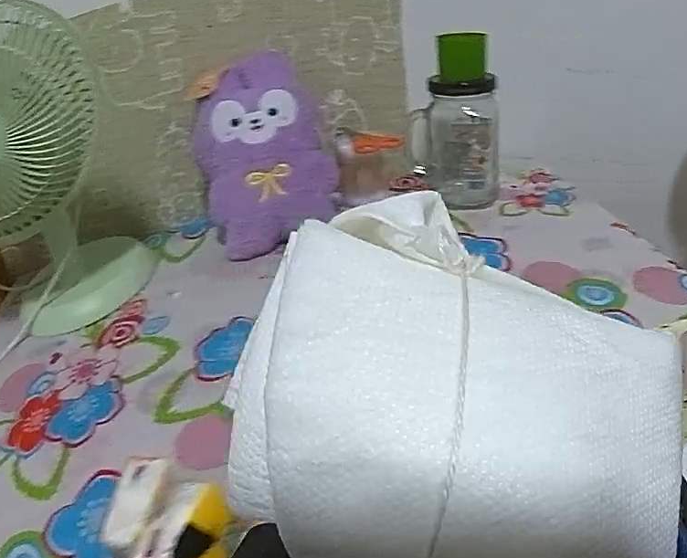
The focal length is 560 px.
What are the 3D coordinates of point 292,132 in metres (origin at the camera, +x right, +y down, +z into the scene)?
(-0.057, -0.149, 0.567)

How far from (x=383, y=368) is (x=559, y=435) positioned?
0.093ft

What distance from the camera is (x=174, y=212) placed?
2.254 feet

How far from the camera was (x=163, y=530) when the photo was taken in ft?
0.695

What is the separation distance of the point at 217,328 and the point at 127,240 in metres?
0.225

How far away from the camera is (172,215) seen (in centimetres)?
68.7

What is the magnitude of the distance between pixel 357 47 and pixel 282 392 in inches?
24.55

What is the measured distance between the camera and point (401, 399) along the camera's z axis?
7.9 centimetres

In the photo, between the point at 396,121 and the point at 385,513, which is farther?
the point at 396,121

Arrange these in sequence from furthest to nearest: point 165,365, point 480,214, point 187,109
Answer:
point 187,109
point 480,214
point 165,365

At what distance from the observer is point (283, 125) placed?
0.565 meters

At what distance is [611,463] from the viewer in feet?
0.248

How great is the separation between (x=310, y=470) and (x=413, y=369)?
2.1cm

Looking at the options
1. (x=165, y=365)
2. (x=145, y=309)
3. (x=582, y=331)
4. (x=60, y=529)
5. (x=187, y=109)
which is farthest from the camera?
(x=187, y=109)

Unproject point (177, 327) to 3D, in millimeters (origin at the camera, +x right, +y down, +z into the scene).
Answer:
(-150, 40, 487)

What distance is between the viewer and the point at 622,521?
72 millimetres

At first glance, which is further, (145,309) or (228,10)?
(228,10)

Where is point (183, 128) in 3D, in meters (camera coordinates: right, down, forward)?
(-0.198, -0.178, 0.641)

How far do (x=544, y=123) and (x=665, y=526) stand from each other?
0.726 metres

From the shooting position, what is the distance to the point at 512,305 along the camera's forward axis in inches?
3.65

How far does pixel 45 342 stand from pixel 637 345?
553 mm

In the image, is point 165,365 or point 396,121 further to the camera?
point 396,121

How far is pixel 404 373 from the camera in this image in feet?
0.266
